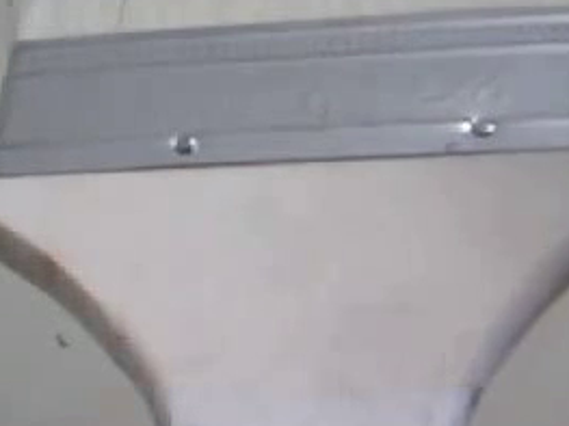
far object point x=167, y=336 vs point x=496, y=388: point x=496, y=388
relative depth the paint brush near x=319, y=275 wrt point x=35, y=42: -20 millimeters
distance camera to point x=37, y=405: 310 millimeters
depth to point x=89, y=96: 126 millimeters
